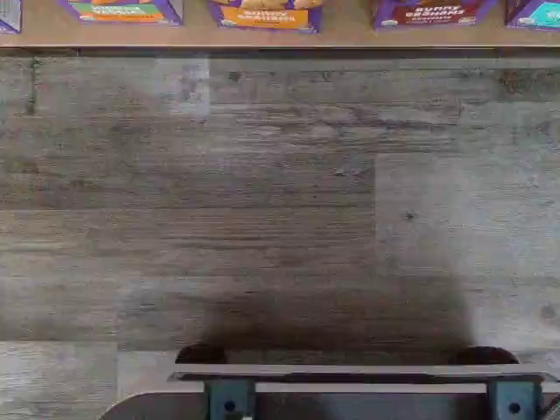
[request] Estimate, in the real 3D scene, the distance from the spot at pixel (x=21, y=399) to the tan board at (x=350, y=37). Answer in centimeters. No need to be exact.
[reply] 72 cm.
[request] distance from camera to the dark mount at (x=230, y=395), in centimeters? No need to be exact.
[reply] 50 cm.
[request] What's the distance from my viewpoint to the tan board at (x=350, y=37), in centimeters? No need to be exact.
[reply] 72 cm.
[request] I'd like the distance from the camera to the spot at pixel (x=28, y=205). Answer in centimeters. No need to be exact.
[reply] 80 cm.
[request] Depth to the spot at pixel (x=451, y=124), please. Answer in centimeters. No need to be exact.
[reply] 79 cm.
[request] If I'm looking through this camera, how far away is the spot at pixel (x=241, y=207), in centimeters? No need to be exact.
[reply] 79 cm.
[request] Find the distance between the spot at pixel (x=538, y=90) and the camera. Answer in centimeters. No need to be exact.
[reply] 78 cm.
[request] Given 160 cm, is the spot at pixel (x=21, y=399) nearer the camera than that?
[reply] Yes.
